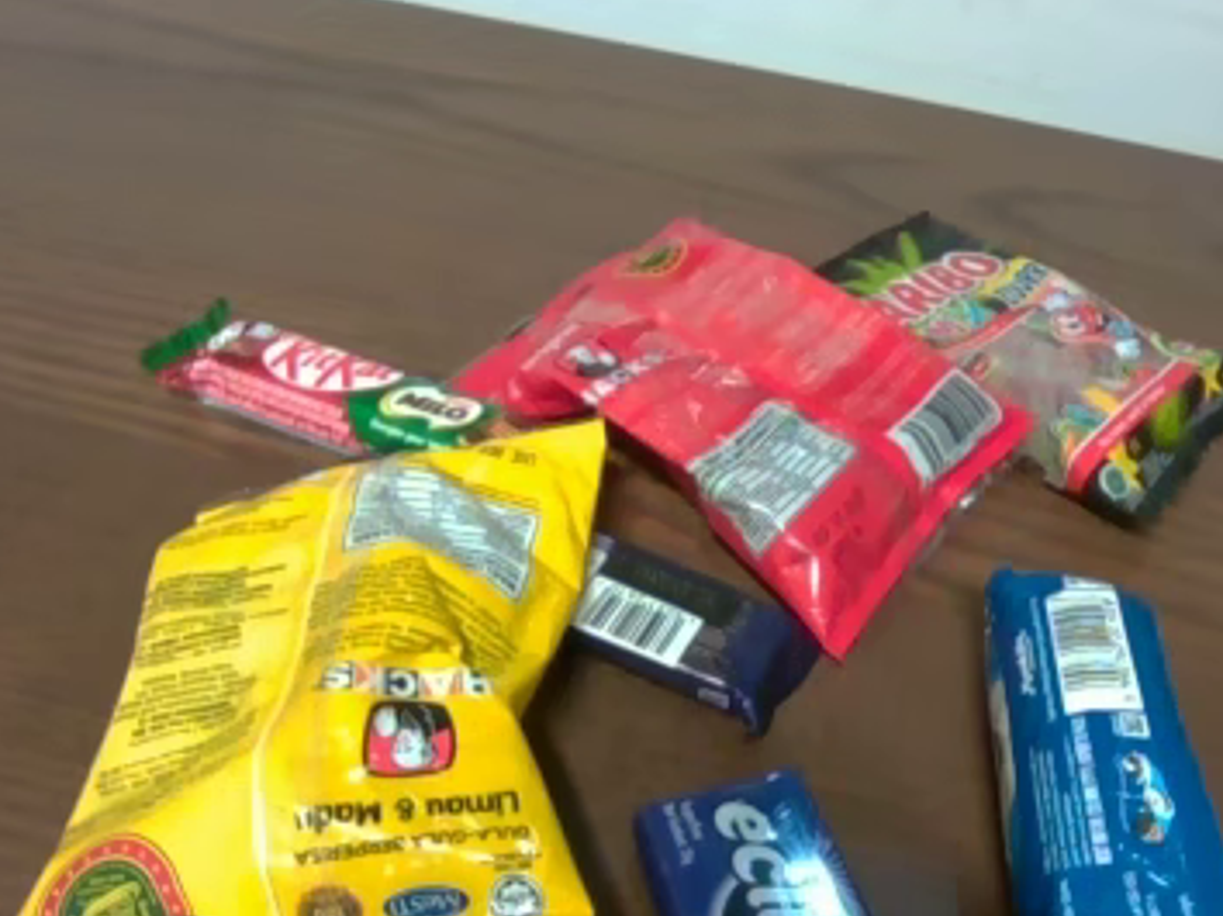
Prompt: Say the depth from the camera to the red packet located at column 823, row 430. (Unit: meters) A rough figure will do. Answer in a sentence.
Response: The range from the camera to the red packet located at column 823, row 430 is 0.31 meters.

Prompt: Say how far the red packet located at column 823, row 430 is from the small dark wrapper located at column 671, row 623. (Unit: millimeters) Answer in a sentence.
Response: The straight-line distance between the red packet located at column 823, row 430 and the small dark wrapper located at column 671, row 623 is 74 millimeters.

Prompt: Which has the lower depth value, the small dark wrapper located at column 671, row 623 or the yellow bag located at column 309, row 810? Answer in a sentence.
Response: Weighing the small dark wrapper located at column 671, row 623 against the yellow bag located at column 309, row 810 for camera distance, the nearer is the yellow bag.

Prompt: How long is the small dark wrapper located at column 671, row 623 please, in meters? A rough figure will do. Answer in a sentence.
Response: Lengthwise, the small dark wrapper located at column 671, row 623 comes in at around 0.06 meters.

